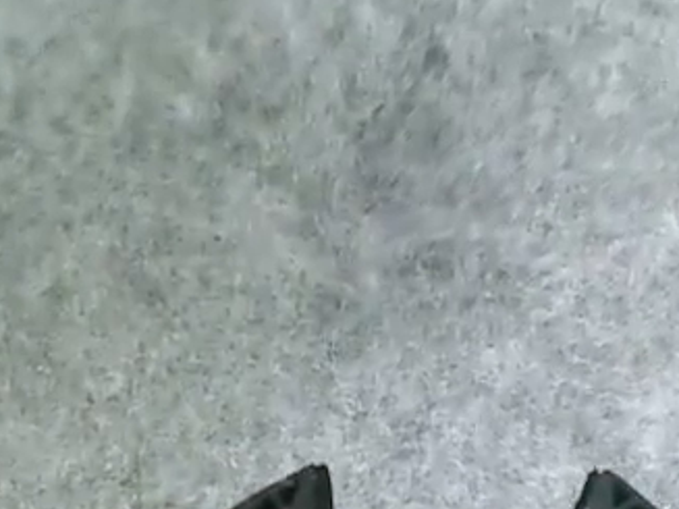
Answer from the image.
(1) At what distance from the camera does the surface at (414,464) appear? Answer in a sentence.
Solution: The range from the camera to the surface at (414,464) is 16.6 centimetres.
(2) Measure the surface at (167,252) to the surface at (13,478), straight line. Answer in a sentence.
Solution: Measured in 3D, the distance from the surface at (167,252) to the surface at (13,478) is 4.8 centimetres.
(3) What's the z-distance of the surface at (636,119) from the camera? Answer in a sentence.
Solution: From where the picture was taken, the surface at (636,119) is about 16.8 centimetres away.
(4) What's the distance from my viewpoint to the surface at (459,368)? Answer in a sentence.
Solution: The camera sees the surface at (459,368) at a depth of 16.6 centimetres.
(5) What distance separates the surface at (167,252) from the camera? Answer in a sentence.
Solution: The estimated depth of the surface at (167,252) from the camera is 16.9 centimetres.
(6) Where along the depth axis is the surface at (13,478), counting from the camera? Answer in a sentence.
Solution: The camera sees the surface at (13,478) at a depth of 16.7 centimetres.
(7) the depth at the surface at (291,302)? Answer in a sentence.
Solution: The camera is separated from the surface at (291,302) by 16.8 centimetres.
